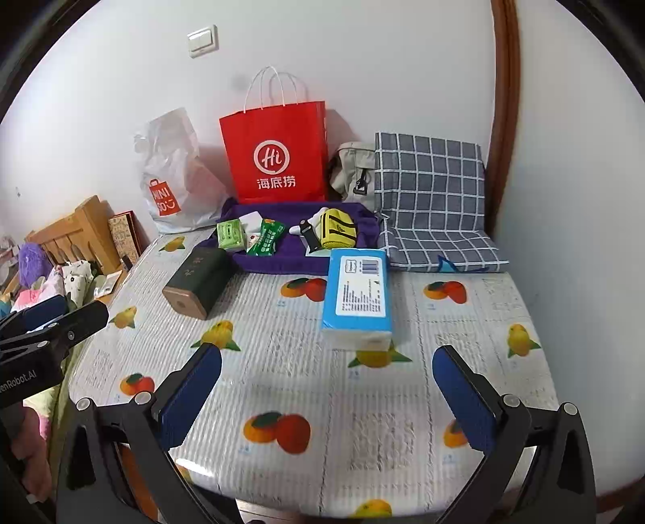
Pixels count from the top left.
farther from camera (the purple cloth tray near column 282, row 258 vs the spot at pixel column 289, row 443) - the purple cloth tray near column 282, row 258
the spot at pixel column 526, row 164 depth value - 439 mm
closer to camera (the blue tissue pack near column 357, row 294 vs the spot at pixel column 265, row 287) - the blue tissue pack near column 357, row 294
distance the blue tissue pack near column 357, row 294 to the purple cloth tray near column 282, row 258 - 166 mm
